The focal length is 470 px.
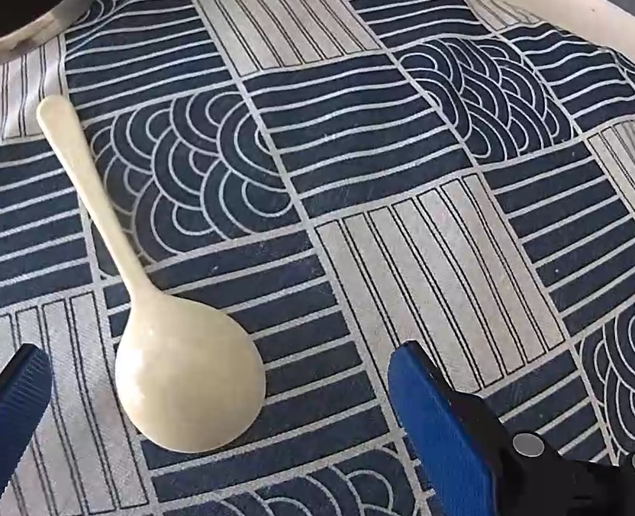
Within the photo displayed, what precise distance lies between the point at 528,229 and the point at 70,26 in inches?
9.47

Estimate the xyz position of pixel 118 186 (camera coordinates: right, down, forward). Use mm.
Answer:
(-73, -26, 161)

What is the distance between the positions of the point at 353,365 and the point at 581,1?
293 millimetres

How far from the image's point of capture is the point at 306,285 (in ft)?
0.500

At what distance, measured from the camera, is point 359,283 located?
6.11 inches

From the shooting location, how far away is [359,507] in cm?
12.4

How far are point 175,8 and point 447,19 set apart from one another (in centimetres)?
14.6

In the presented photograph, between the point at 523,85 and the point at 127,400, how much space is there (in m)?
0.218

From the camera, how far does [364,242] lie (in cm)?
16.2

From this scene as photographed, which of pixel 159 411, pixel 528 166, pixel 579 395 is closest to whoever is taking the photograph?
pixel 159 411

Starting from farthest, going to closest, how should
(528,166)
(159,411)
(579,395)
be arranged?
(528,166), (579,395), (159,411)

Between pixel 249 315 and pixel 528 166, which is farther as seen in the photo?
pixel 528 166

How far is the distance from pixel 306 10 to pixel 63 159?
0.466ft

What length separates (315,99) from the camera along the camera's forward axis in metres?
0.188

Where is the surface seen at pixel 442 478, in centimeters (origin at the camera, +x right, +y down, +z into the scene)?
(2.8, 4.5, 8.7)

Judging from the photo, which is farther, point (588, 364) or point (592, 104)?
point (592, 104)

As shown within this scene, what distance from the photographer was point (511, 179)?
0.596 feet

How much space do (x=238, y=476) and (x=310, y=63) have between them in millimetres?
169

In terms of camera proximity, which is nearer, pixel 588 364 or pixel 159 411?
pixel 159 411

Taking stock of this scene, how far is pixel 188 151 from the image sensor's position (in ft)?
0.560

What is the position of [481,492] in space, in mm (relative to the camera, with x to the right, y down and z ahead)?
(31, 41, 73)

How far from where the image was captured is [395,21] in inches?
8.65

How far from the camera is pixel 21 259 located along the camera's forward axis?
143 mm
